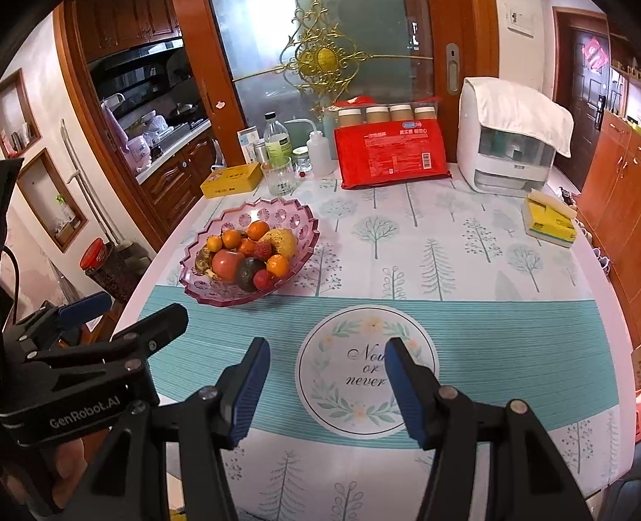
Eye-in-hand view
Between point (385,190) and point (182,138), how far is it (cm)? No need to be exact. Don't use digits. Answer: one hundred sixty-one centimetres
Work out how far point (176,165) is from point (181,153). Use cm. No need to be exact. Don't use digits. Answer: eleven centimetres
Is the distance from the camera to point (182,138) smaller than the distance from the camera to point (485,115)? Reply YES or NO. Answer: NO
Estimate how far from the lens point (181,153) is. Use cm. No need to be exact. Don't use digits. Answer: one hundred forty-six centimetres
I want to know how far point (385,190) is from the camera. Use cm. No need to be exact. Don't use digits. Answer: sixty-one centimetres
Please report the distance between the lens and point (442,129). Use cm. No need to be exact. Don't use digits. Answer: sixty-one centimetres
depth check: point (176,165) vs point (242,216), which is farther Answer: point (176,165)
